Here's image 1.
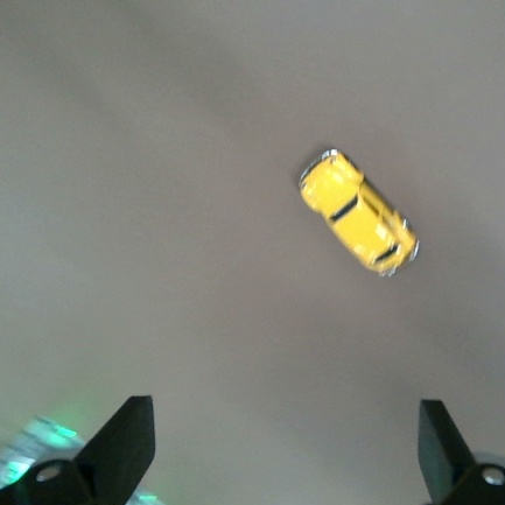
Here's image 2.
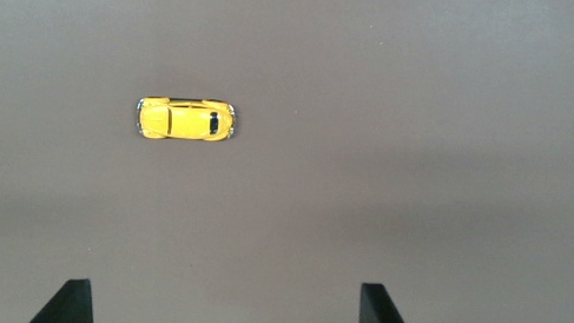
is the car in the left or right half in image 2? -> Left
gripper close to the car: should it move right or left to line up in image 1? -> Right
